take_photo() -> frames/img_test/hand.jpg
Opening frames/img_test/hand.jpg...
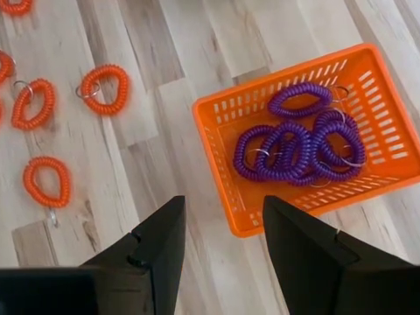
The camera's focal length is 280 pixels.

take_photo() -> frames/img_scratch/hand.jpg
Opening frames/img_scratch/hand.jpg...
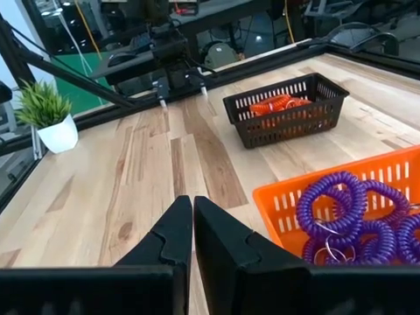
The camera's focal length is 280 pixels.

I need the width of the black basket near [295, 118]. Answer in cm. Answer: 15.1
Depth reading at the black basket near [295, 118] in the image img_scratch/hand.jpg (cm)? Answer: 39.1
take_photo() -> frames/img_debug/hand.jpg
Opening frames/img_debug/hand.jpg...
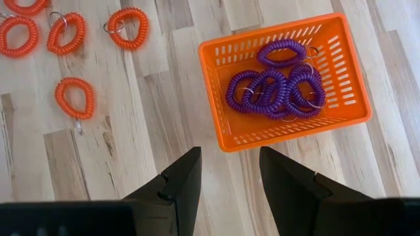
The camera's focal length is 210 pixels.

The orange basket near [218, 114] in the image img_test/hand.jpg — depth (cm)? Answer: 25.6
